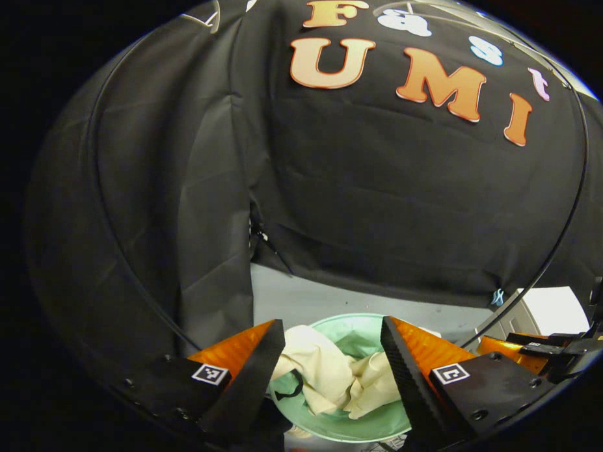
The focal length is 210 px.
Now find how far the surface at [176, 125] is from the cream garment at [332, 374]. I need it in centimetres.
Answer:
91.9cm
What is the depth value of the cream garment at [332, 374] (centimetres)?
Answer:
34.6cm
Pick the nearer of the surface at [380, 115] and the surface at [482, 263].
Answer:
The surface at [380, 115]
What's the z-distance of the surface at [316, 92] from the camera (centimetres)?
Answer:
64.9cm
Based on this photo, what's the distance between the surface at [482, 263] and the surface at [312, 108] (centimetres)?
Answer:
120.7cm
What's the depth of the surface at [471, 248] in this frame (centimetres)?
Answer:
78.2cm
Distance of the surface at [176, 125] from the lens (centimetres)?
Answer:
53.0cm
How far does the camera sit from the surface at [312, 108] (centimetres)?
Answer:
69.9cm
